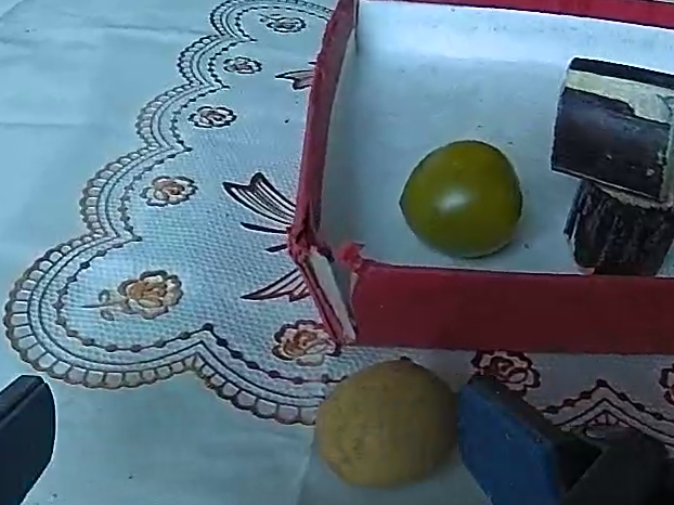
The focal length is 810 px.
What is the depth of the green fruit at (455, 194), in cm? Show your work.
Physical size ≈ 3.4 cm
Edge pixels: (408, 177), (519, 218)
Size in pixels = √((519 − 408)² + (218 − 177)²) = 118 px
Depth = focal length × physical size / size in pixels = 810 × 3.4 / 118 = 23.3 cm
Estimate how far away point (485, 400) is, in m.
0.13
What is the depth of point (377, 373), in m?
0.17
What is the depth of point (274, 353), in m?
0.21
